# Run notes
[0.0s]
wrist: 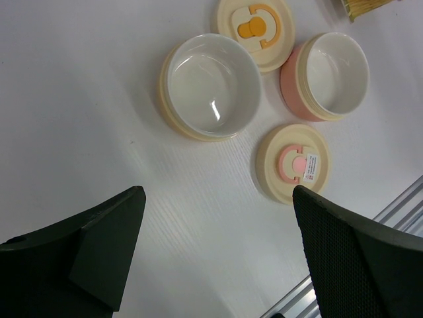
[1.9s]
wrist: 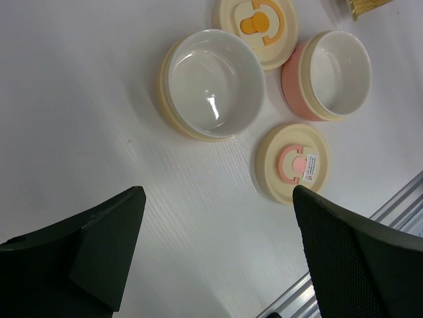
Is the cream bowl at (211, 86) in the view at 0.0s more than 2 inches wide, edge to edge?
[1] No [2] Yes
[2] Yes
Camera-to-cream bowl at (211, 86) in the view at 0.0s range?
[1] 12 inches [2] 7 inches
[1] 12 inches
